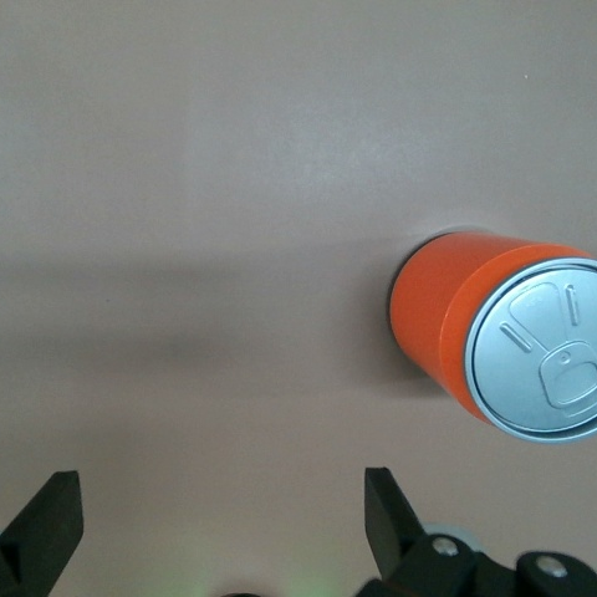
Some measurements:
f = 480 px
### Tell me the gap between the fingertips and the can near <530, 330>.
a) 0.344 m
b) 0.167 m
a

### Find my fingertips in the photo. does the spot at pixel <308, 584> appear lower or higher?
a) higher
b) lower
b

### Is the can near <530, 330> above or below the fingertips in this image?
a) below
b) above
b

